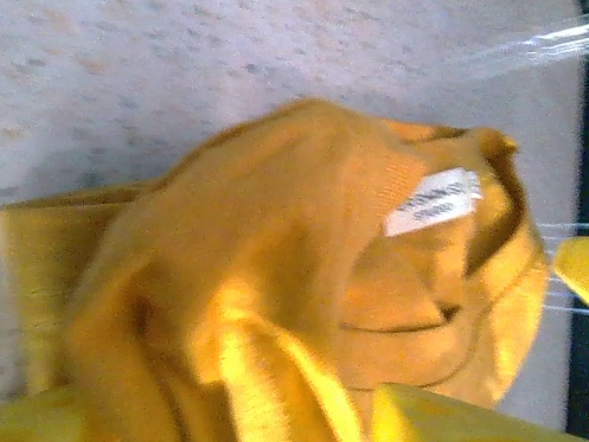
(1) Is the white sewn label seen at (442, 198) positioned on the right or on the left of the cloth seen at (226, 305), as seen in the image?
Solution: Right.
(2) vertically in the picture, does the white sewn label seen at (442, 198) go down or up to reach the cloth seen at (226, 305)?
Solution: Down.
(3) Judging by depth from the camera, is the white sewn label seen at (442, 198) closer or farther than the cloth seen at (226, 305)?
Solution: Farther.
